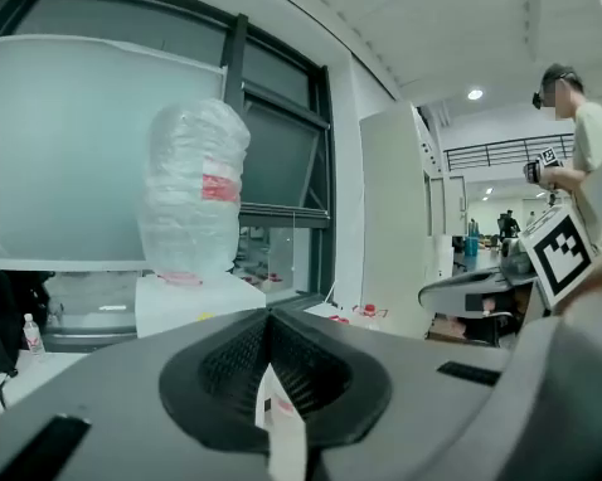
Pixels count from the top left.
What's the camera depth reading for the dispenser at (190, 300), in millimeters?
Approx. 361 mm

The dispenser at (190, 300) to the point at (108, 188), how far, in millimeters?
Approx. 761 mm

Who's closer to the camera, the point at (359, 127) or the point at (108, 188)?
The point at (108, 188)

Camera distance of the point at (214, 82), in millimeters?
Approx. 854 mm

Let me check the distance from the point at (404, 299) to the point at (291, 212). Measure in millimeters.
Approx. 931 mm

